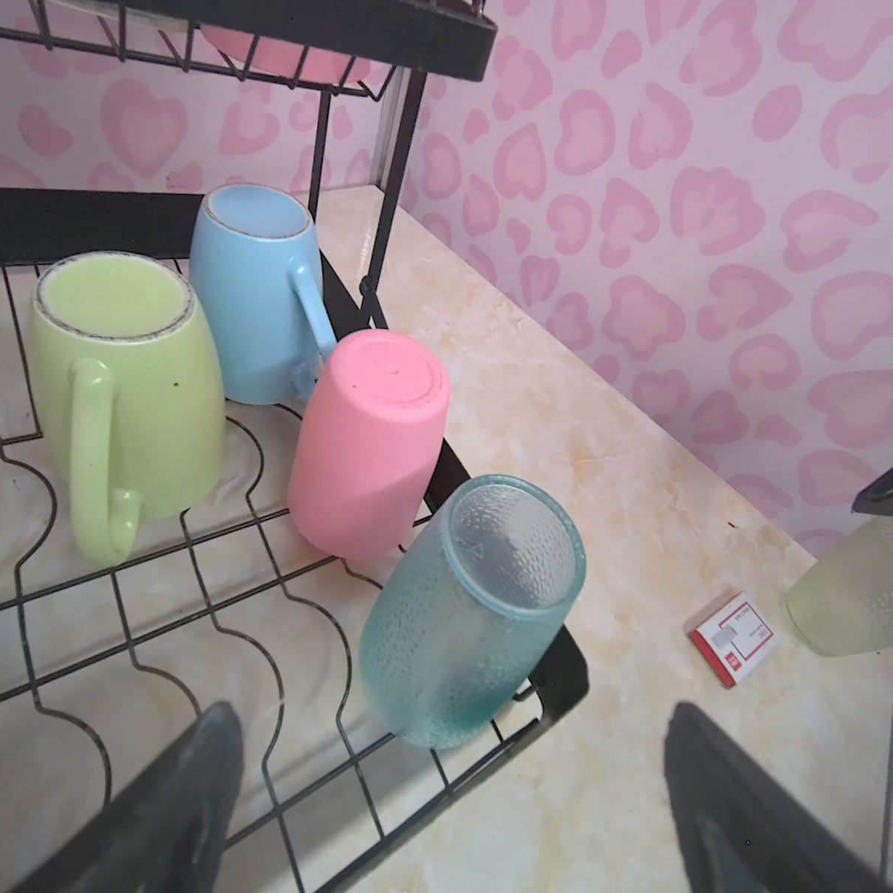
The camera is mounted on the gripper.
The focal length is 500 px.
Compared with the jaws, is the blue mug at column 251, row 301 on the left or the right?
left
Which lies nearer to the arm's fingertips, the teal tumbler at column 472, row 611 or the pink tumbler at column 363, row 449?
teal tumbler
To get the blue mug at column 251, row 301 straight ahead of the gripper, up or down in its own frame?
up
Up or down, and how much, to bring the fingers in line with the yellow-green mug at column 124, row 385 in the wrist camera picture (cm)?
up 1.7
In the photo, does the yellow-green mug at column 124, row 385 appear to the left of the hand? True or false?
True
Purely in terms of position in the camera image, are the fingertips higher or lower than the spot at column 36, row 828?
Higher
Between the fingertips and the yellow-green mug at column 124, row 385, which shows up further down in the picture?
The fingertips
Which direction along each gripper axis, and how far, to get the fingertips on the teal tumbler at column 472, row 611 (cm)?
right 0.8, down 3.9 and forward 6.9
